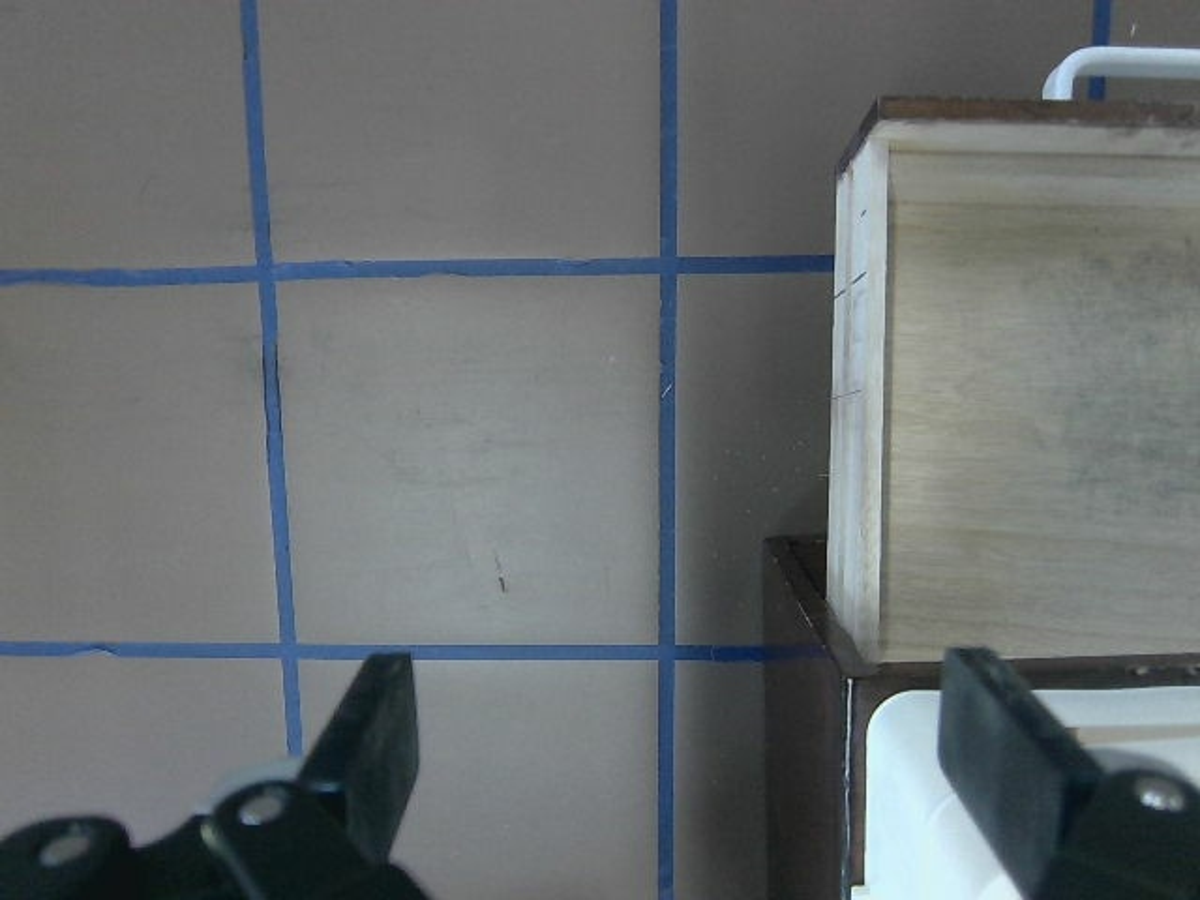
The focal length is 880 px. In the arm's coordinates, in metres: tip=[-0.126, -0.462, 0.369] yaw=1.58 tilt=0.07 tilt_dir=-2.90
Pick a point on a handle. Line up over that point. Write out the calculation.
Handle: at (1094, 60)
Going straight down, the gripper lands at: (659, 431)
Error right in the picture ≈ 0.182 m
Error up in the picture ≈ 0.170 m
Picture right, in the arm's axes = (cos(yaw), sin(yaw)) = (cos(1.58), sin(1.58)) = (-0.009, 1.000)
Picture up, in the arm's axes = (-sin(yaw), cos(yaw)) = (-1.000, -0.009)
Move = error right * picture right + error up * picture up = 0.182 * (-0.009, 1.000) + 0.170 * (-1.000, -0.009) = (-0.172, 0.180) m
New position = tip + move = (-0.126, -0.462) + (-0.172, 0.180) = (-0.298, -0.282) m
Length of the move = sqrt((-0.172)^2 + 0.180^2) = 0.249 m
Lined up to begin with (within 0.02 m)? 0.249 >= 0.02, so no
